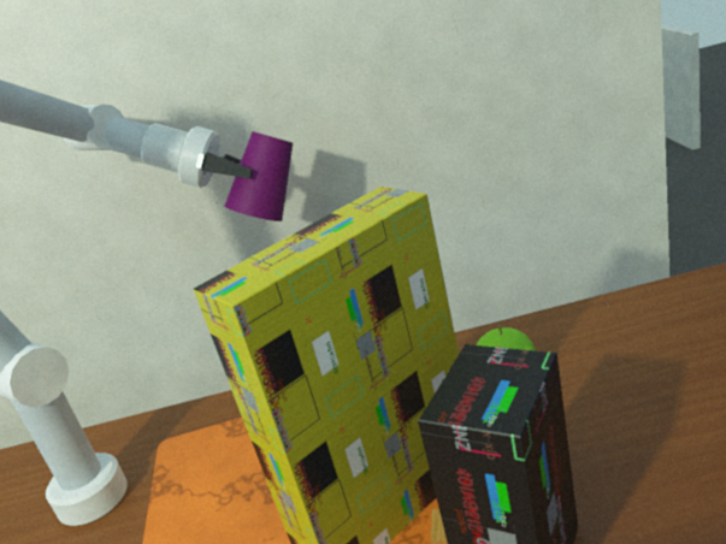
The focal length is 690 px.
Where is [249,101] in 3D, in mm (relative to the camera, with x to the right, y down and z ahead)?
(-155, -234, 941)

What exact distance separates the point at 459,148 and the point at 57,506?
68.6cm

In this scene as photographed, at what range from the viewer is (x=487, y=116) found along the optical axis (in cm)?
98.7

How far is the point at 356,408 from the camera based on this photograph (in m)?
0.518

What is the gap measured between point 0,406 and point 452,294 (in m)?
0.745

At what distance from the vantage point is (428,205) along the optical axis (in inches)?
20.68

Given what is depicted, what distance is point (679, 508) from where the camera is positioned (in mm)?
542

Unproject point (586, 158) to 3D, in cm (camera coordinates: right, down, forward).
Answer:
(33.7, -17.1, 103.2)

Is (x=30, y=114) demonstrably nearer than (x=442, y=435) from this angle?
No

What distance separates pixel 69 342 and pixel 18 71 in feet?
1.342

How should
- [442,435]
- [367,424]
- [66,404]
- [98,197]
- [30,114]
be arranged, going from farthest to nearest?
[98,197] > [30,114] > [66,404] > [367,424] > [442,435]

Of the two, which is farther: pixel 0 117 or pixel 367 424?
pixel 0 117

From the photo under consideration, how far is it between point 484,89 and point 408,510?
616 mm

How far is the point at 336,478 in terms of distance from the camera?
20.41 inches

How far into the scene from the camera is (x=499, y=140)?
1.004 m

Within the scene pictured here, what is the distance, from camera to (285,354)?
462 millimetres

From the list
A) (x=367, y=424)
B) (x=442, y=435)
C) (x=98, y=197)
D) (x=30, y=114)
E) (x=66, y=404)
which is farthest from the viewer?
(x=98, y=197)

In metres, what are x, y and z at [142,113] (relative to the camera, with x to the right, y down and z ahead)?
(-0.299, -0.215, 0.932)

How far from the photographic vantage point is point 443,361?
0.576m

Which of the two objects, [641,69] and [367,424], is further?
[641,69]

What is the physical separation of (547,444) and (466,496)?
2.51 inches

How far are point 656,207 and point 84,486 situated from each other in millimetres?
896

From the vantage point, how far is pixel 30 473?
0.778 meters
